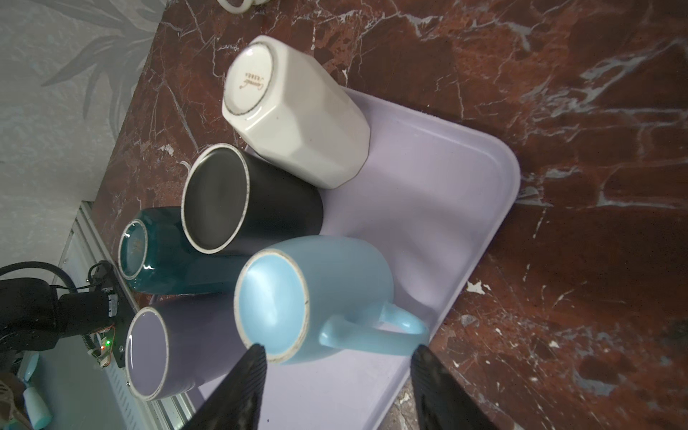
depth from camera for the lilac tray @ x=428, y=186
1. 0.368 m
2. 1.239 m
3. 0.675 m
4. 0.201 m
4. 0.201 m
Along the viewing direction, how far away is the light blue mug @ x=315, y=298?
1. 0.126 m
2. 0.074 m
1. 0.126 m
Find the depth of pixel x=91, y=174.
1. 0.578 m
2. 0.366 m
1. 0.578 m
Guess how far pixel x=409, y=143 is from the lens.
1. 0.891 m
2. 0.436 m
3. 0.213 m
3. 0.213 m
